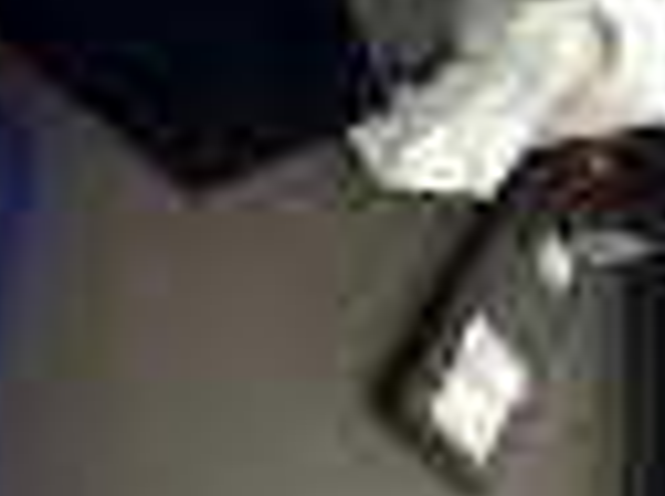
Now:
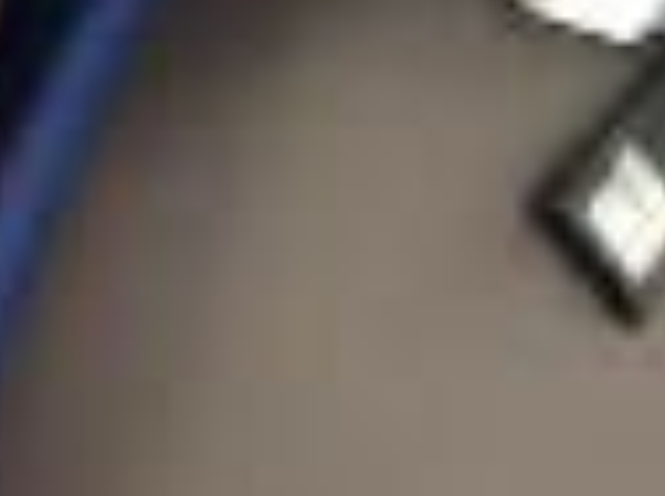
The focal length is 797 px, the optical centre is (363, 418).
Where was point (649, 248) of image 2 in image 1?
[493, 426]
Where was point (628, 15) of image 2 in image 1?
[481, 172]
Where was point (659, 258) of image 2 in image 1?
[501, 431]
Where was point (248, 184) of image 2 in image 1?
[85, 442]
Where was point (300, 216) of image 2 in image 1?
[143, 463]
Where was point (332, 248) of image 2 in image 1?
[179, 488]
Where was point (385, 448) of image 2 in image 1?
out of view
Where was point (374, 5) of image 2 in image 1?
[202, 189]
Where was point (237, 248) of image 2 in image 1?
out of view
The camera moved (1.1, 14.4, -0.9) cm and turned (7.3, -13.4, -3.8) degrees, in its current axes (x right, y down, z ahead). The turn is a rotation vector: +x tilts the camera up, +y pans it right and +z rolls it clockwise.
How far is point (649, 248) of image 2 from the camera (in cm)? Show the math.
Match in image 1: (493, 426)
Lens distortion: too large to triangulate
Depth by eye ≈ 38.7 cm
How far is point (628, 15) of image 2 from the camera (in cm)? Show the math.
Match in image 1: (481, 172)
Lens distortion: too large to triangulate
Depth by eye ≈ 37.8 cm
